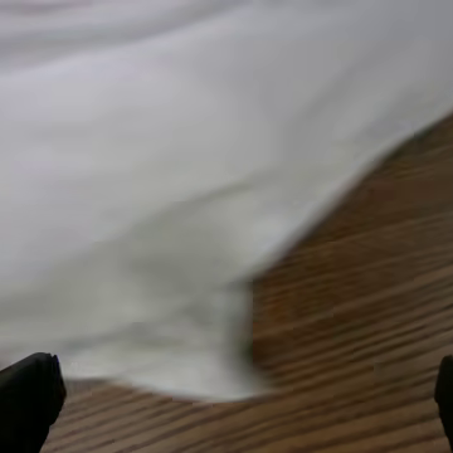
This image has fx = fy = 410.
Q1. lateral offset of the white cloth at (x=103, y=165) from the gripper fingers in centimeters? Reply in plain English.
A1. Relative to the jaws, the side-to-side position of the white cloth at (x=103, y=165) is 6.6 cm to the left.

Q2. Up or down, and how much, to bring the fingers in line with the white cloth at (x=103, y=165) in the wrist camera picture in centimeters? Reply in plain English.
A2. On the wrist cam picture, the white cloth at (x=103, y=165) is away from where the fingers aim, vertically, by 2.0 cm up.

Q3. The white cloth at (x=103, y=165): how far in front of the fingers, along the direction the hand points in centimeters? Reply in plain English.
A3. The approach-axis offset between the TCP and the white cloth at (x=103, y=165) is 10.4 cm.

